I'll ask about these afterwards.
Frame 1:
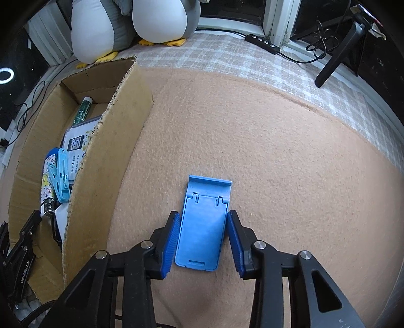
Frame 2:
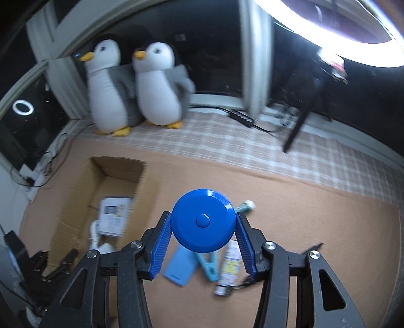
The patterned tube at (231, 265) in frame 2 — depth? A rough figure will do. ~18 cm
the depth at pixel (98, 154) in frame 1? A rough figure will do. ~9 cm
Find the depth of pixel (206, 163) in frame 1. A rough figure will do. ~14 cm
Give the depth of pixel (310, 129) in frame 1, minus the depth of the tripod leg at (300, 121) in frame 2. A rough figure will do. -8 cm
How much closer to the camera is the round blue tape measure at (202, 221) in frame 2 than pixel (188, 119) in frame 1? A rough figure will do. 5 cm
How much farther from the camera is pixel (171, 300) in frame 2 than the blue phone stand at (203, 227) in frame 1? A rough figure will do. 5 cm
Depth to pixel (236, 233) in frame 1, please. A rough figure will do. ~9 cm
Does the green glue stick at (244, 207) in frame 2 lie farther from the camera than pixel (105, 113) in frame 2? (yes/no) no
